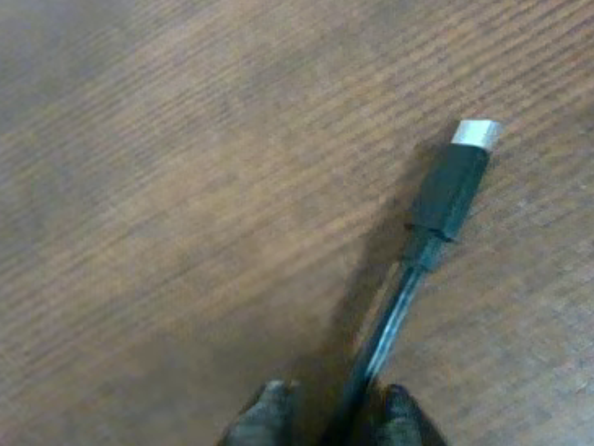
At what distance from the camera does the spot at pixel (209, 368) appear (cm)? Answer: 11.0 cm
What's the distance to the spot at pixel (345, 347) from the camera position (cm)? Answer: 10.6 cm
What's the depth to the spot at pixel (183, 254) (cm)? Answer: 11.6 cm
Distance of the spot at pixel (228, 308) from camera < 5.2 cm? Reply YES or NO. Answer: NO
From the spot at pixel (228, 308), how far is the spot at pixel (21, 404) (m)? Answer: 0.048 m
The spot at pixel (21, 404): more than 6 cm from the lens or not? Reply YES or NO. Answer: YES
